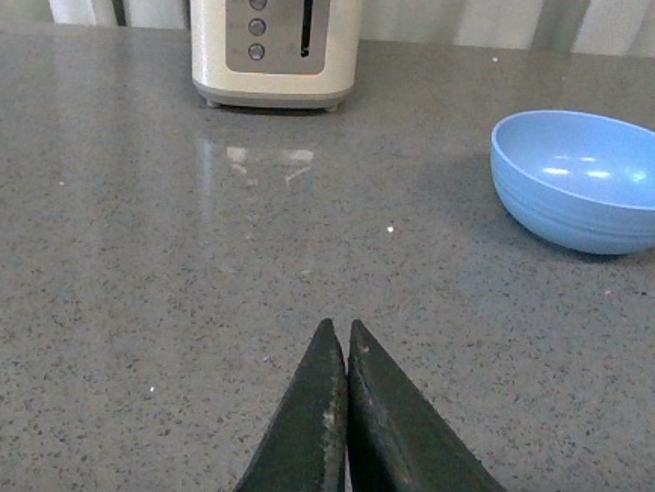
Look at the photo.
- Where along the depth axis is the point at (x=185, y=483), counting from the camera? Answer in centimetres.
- ~24.0 cm.
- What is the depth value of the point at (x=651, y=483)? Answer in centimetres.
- ~26.6 cm.
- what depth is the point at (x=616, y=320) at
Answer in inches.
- ~13.8 in.
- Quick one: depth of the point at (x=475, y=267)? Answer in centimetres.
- ~37.7 cm.
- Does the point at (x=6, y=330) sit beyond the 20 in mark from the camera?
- No.
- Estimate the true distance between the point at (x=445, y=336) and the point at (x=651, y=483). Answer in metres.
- ~0.107 m.
